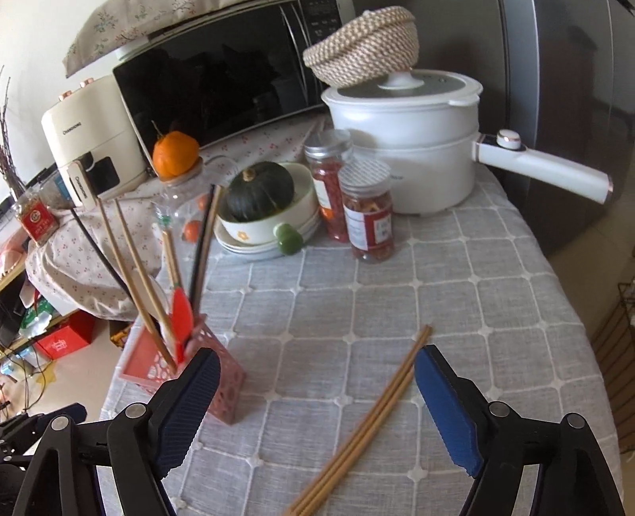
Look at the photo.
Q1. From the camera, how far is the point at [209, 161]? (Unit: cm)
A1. 47.5cm

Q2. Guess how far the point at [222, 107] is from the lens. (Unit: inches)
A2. 19.1in

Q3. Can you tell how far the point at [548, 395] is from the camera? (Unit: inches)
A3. 7.6in

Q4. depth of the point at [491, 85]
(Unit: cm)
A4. 38.5cm

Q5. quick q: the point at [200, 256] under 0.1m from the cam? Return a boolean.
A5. False

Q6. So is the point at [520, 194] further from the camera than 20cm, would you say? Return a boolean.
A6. True

